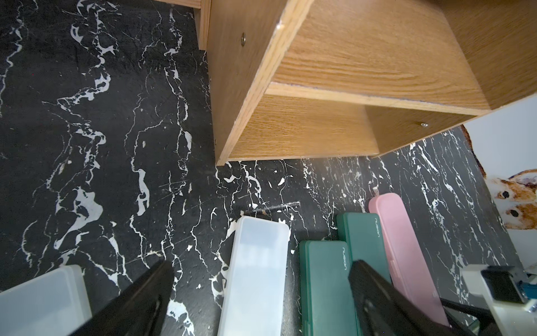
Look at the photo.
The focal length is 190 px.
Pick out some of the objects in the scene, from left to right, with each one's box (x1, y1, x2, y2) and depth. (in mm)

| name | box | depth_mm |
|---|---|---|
| wooden shelf | [229, 95, 379, 160] | 300 |
| wooden shelf | [265, 82, 490, 116] | 123 |
| wooden shelf | [272, 0, 490, 115] | 196 |
| green case | [299, 241, 359, 336] | 242 |
| green case | [336, 213, 392, 283] | 294 |
| pink case | [369, 193, 449, 326] | 304 |

